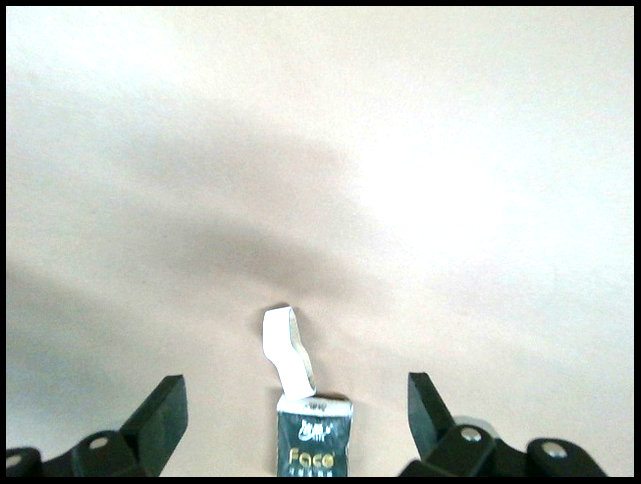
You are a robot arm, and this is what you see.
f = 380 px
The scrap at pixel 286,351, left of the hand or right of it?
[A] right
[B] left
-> B
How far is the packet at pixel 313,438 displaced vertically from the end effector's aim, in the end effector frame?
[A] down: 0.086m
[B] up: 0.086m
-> A
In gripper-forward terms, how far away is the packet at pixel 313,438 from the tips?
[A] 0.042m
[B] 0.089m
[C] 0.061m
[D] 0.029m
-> B
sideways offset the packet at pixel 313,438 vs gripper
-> right: 0.005m
